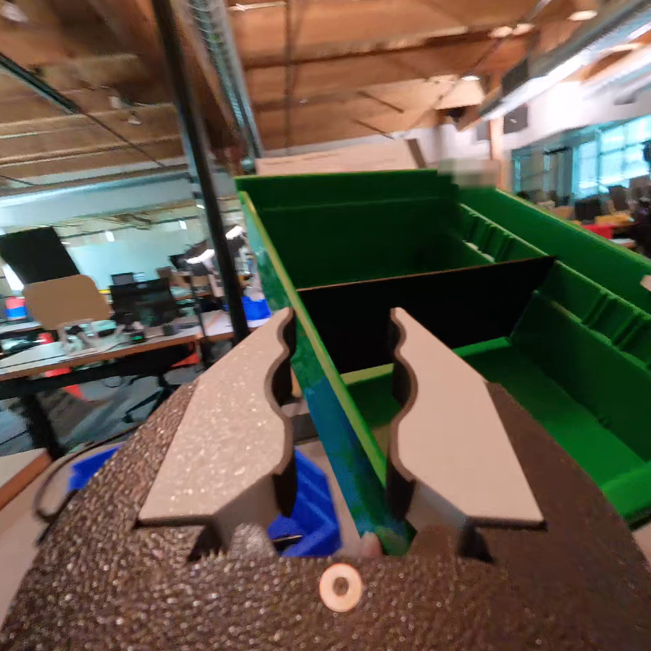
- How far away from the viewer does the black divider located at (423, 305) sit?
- 229 mm.
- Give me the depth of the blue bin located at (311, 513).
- 376 mm.
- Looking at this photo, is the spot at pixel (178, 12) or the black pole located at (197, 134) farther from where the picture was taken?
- The spot at pixel (178, 12).
